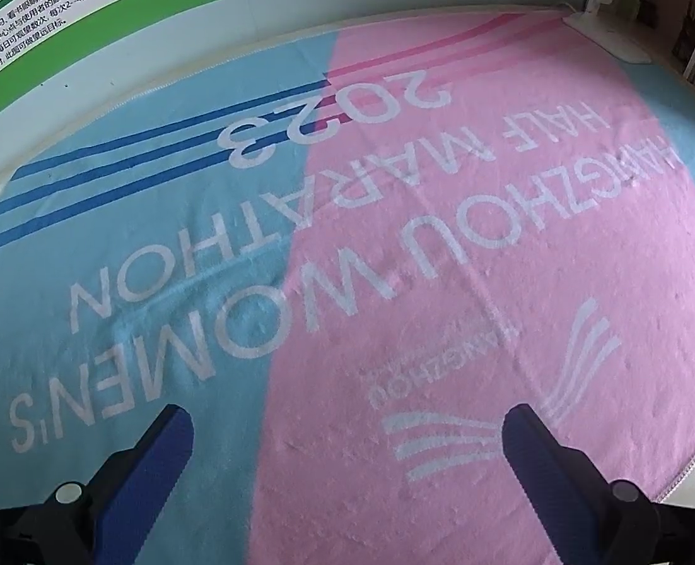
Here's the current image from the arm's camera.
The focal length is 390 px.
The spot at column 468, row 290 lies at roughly 23 centimetres from the camera.
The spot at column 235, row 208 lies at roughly 28 centimetres from the camera.
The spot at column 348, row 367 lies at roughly 21 centimetres from the camera.
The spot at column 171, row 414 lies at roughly 10 centimetres from the camera.
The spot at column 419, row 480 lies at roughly 18 centimetres from the camera.
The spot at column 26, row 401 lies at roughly 21 centimetres from the camera.
